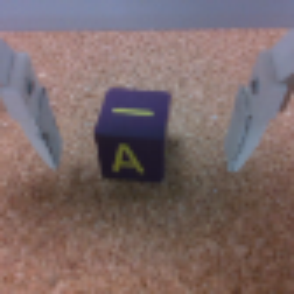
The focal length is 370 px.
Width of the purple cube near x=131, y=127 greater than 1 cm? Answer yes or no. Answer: Yes.
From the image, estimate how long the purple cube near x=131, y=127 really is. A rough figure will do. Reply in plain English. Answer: The longest visible dimension of the purple cube near x=131, y=127 is 5 cm.
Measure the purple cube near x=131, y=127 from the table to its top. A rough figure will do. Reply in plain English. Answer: As it sits, the purple cube near x=131, y=127 is 4 cm tall.
